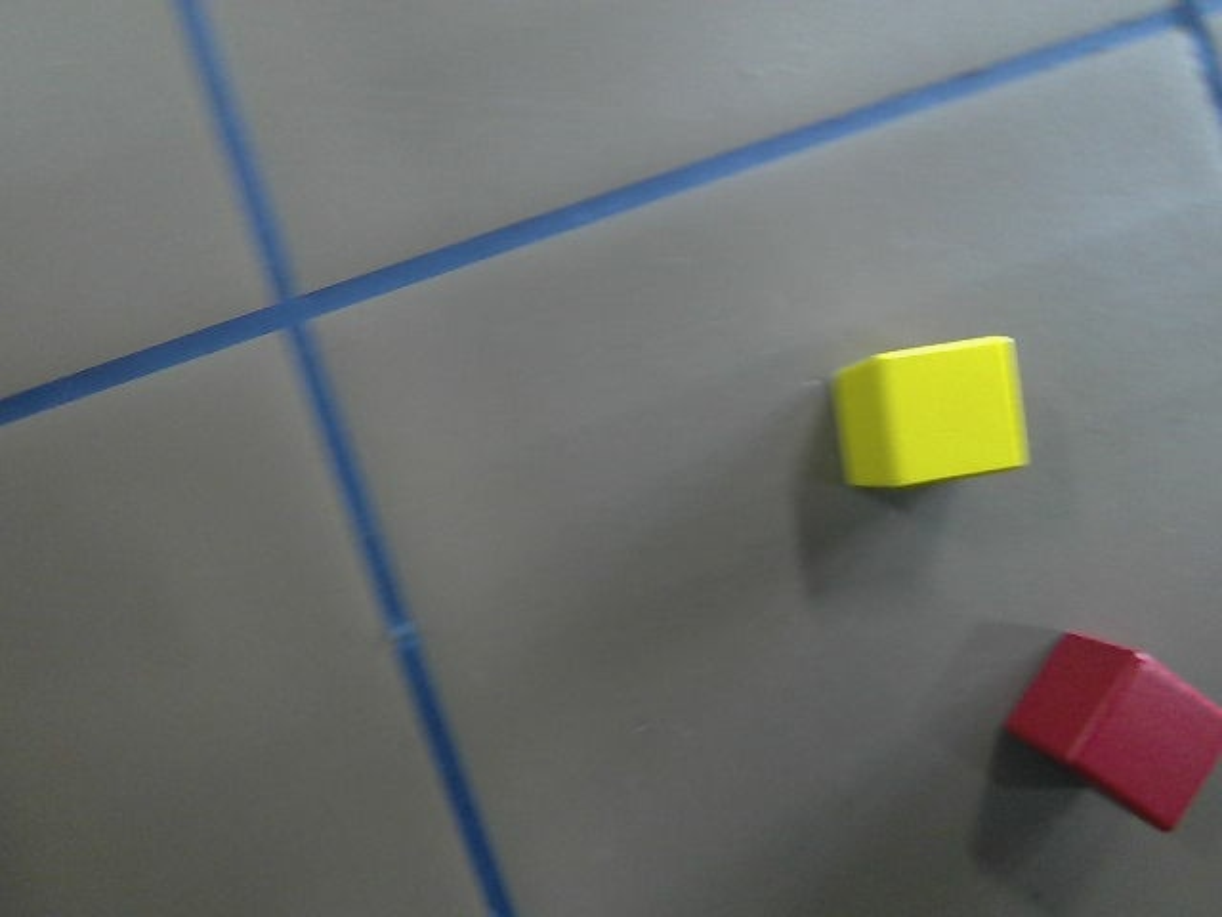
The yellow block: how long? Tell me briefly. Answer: It measures roughly 6.7 cm.
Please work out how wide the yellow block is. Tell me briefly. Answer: I'd put it at 4.7 cm.
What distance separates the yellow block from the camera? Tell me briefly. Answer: Estimated at 31.8 cm.
